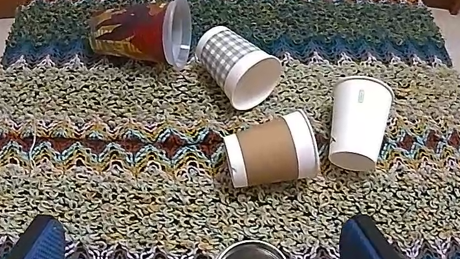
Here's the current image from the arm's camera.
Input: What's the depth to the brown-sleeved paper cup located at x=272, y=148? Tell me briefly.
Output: Its depth is about 37.3 centimeters.
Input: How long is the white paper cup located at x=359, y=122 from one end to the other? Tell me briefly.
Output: About 10.2 centimeters.
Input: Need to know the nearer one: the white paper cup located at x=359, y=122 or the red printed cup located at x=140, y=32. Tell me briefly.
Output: The nearer one is the white paper cup.
